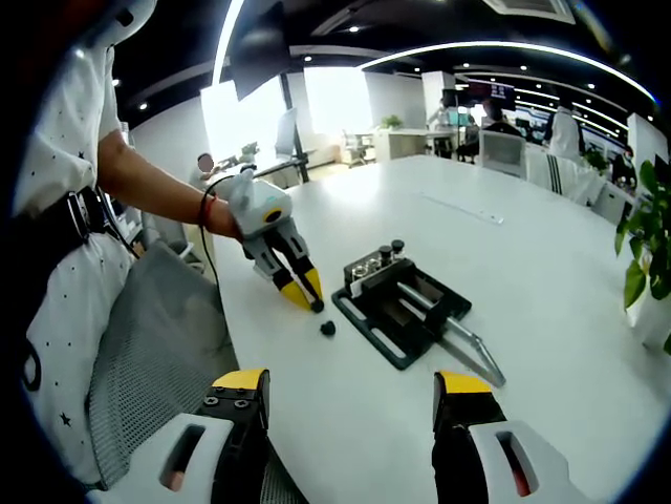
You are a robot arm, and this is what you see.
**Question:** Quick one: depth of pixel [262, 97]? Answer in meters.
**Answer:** 3.14

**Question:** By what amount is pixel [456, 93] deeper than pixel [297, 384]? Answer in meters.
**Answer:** 2.29

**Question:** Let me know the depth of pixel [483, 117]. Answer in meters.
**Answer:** 1.95

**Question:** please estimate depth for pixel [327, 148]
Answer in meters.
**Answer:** 4.39

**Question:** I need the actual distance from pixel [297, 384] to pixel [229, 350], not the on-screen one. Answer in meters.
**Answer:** 0.14

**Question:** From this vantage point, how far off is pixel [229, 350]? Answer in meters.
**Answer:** 0.29

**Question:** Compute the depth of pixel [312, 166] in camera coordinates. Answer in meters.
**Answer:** 4.49

